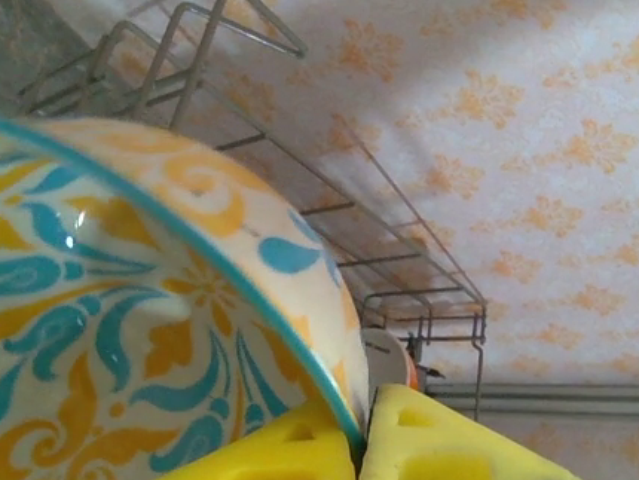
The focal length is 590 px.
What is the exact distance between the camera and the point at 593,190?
46.6cm

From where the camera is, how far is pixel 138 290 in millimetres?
155

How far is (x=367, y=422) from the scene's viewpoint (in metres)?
0.083

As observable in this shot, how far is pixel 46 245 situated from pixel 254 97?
372 mm

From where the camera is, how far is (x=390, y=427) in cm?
7.9

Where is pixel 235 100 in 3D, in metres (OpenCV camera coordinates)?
(-0.072, -0.121, 0.506)

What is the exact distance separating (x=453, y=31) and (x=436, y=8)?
21mm

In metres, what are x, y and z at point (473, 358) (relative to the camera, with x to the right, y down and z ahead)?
(0.208, 0.160, 0.781)

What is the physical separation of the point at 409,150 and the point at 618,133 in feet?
0.544

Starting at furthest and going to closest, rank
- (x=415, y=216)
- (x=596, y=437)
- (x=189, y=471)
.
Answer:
(x=596, y=437) > (x=415, y=216) > (x=189, y=471)

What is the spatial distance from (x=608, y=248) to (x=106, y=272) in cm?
48.6

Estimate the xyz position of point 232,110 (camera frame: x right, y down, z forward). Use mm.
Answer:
(-75, -113, 509)

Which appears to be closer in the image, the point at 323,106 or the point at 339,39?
the point at 339,39

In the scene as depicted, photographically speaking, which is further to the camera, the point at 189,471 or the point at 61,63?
the point at 61,63

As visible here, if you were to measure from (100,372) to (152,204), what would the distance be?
93 mm

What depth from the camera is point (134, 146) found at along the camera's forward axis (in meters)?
0.086

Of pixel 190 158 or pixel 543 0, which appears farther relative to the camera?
pixel 543 0

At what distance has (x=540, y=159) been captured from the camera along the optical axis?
1.496ft

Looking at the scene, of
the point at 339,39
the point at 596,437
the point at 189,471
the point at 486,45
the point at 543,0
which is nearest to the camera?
the point at 189,471

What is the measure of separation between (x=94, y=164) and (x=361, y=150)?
1.455 feet

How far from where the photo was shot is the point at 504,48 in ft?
1.258

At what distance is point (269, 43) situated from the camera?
439mm

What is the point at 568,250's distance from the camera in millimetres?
538
